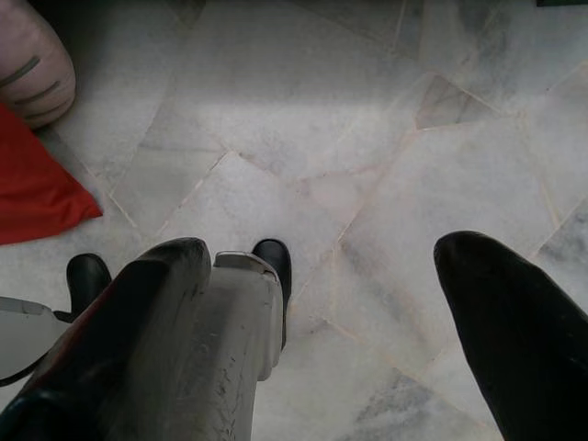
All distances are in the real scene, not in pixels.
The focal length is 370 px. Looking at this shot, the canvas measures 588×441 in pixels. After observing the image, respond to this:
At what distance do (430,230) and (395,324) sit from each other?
170mm

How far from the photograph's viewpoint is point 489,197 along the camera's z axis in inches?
24.24

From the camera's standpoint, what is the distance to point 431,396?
0.62 meters

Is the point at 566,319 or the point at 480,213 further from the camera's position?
the point at 480,213

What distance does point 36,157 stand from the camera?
53.3cm

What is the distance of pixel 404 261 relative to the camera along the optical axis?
0.62 meters

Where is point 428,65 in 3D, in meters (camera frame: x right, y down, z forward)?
(0.229, -0.251, 0.619)

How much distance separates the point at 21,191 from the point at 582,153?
874 mm

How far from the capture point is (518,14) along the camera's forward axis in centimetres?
61.7

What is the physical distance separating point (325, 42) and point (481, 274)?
2.045 ft

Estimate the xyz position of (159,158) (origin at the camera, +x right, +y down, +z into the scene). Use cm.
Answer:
(-22.7, -9.6, 63.0)

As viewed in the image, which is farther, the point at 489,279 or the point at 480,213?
the point at 480,213

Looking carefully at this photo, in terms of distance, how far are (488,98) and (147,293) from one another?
0.69 meters

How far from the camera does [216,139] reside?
62.8 centimetres

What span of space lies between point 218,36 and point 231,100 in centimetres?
11.2

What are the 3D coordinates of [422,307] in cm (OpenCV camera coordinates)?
(21.8, 15.5, 61.8)

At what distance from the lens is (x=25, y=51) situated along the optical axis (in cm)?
48.7

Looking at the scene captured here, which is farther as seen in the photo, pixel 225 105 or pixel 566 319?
pixel 225 105

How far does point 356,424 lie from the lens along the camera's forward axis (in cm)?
62.5

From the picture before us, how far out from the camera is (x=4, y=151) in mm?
484

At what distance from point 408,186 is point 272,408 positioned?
0.44 m
